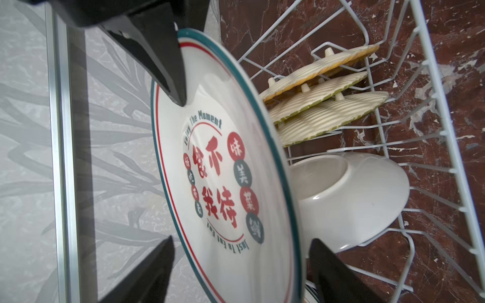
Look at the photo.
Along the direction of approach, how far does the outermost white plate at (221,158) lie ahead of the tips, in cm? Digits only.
4.6
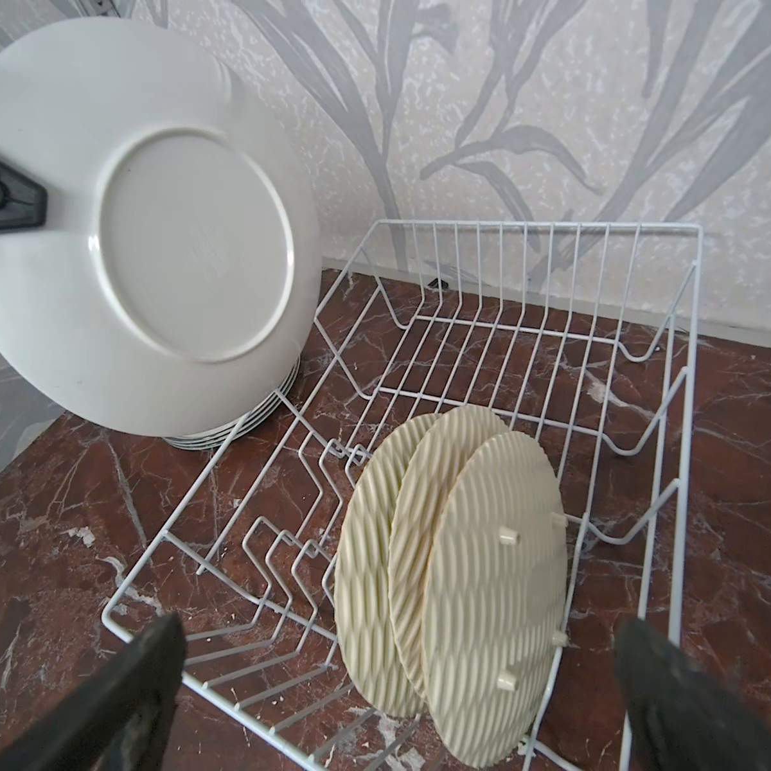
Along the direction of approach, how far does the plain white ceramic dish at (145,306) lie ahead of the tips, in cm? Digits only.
14.0
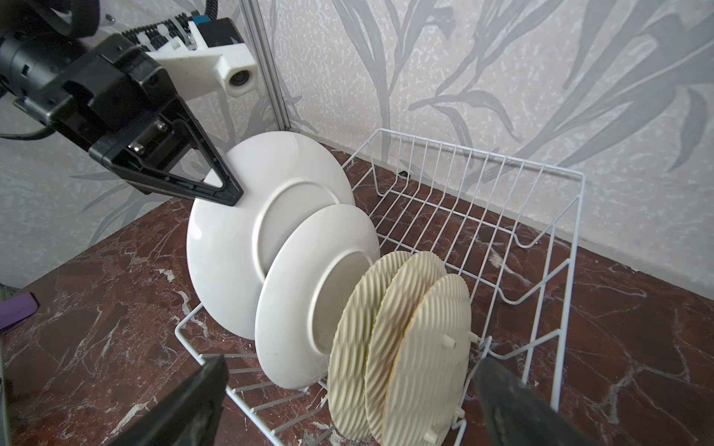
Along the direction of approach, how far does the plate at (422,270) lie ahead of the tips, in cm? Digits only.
14.1
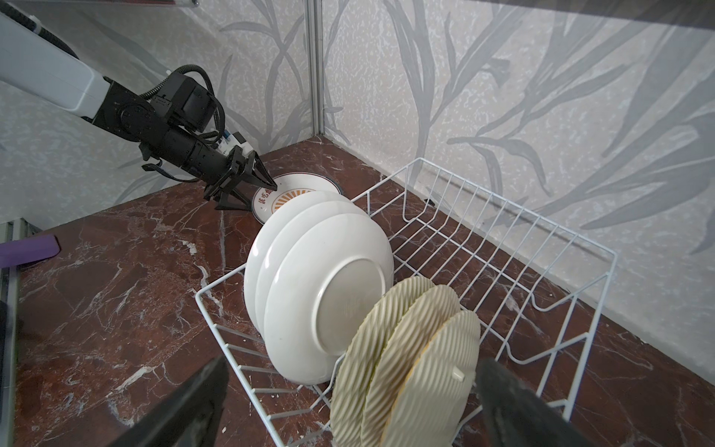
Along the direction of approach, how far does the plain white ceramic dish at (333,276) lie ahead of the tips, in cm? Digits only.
15.4
